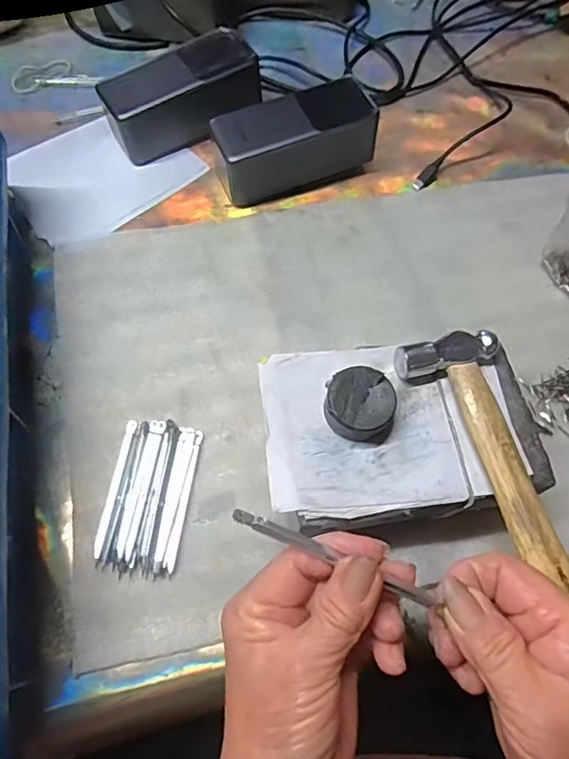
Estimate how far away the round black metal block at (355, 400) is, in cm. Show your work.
Opposite edges: (360, 365), (360, 443)
True span ≈ 4.4 cm
Apparent span = 443 - 365 = 78 px
Focal length ≈ 540 px
Depth = focal length × true span / apparent span = 540 × 4.4 / 78 = 30.5 cm
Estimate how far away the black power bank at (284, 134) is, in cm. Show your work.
Opposite edges: (221, 165), (379, 118)
True span ≈ 13.7 cm
Apparent span = √((379 - 221)² + (165 - 118)²) = 165 px
Depth = focal length × true span / apparent span = 540 × 13.7 / 165 = 44.8 cm
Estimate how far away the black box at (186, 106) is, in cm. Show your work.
Opposite edges: (109, 125), (257, 57)
True span ≈ 13.8 cm
Apparent span = √((257 - 109)² + (125 - 57)²) = 163 px
Depth = focal length × true span / apparent span = 540 × 13.8 / 163 = 45.7 cm
